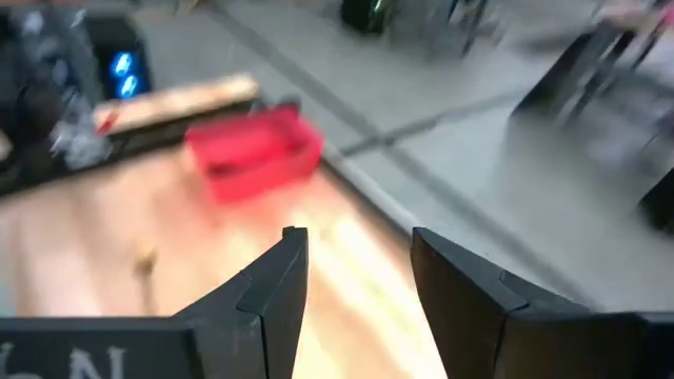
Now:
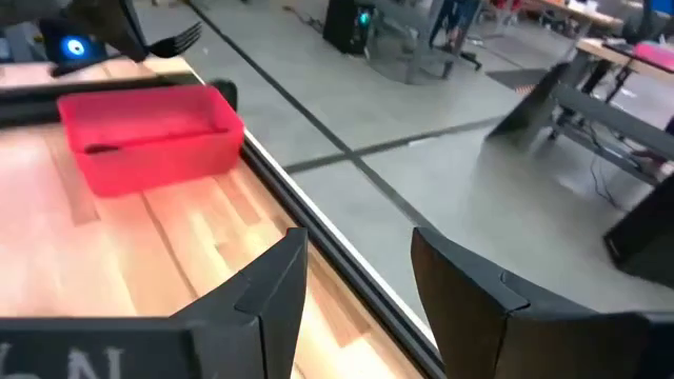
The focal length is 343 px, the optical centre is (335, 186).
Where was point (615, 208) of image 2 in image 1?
[652, 172]
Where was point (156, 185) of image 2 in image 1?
[261, 193]
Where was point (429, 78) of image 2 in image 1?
[449, 56]
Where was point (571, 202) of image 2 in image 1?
[604, 169]
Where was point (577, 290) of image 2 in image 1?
[614, 255]
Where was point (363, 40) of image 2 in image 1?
[381, 23]
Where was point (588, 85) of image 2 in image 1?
[619, 48]
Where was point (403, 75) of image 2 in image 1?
[424, 55]
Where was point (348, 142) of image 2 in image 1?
[379, 125]
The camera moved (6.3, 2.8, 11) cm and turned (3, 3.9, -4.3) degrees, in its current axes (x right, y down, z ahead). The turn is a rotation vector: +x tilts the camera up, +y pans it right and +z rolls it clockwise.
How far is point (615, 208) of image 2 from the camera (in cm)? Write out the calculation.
In image 1: (652, 172)
Lens distortion: small
Without the rotation = (652, 172) rotated by (-3, -3.9, 4.3) degrees = (611, 212)
Parallax in x = 611 - 615 = -4 px, too small to triangulate
Depth ~ 223.3 cm
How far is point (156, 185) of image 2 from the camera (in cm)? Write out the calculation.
In image 1: (261, 193)
Lens distortion: small
Without the rotation = (261, 193) rotated by (-3, -3.9, 4.3) degrees = (235, 205)
Parallax in x = 235 - 156 = 79 px
Pixels from centre = 235 - 335 = -100 px
Depth = (focal length * move right - pixels from centre * move ahead) / parallax = (343 * 6.3 - (-100) * 11) / 79 = (2160.9 - (-1100)) / 79 = 3260.9 / 79 = 41.3 cm
